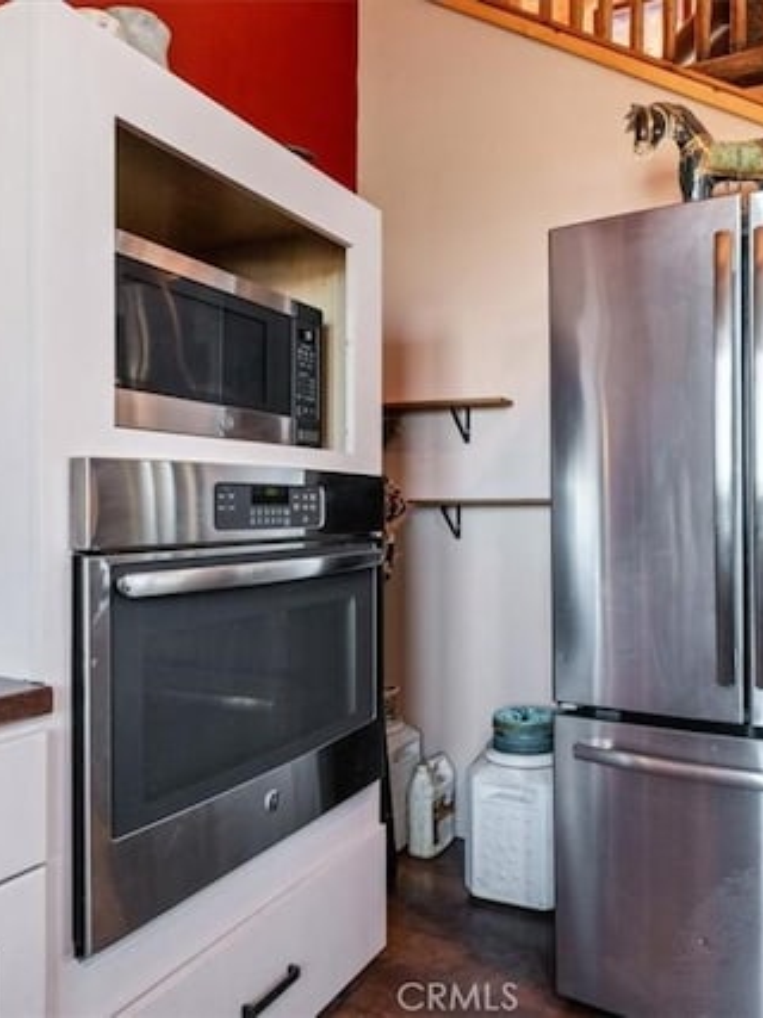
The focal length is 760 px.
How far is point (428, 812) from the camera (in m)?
2.459
